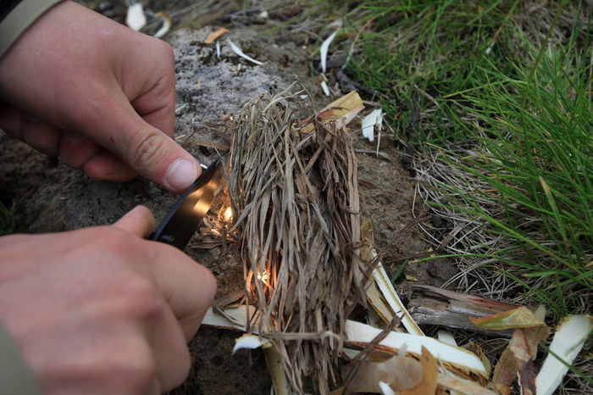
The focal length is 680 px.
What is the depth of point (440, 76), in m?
0.562
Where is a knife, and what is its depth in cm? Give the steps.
Pixel: (190, 208)
Endpoints: (165, 242), (224, 155)
Size in pixels = √((224 - 165)² + (242 - 155)²) = 105 px
Actual size ≈ 6.6 cm
Depth = focal length · actual size / size in pixels = 680 · 6.6 / 105 = 42.7 cm
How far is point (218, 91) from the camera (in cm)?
56.0
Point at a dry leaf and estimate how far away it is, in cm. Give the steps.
Pixel: (509, 319)
Endpoints: (473, 322), (540, 318)
Size in pixels = √((540 - 473)² + (322 - 318)²) = 67 px
Actual size ≈ 4.0 cm
Depth = focal length · actual size / size in pixels = 680 · 4.0 / 67 = 40.6 cm
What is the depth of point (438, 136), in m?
0.524
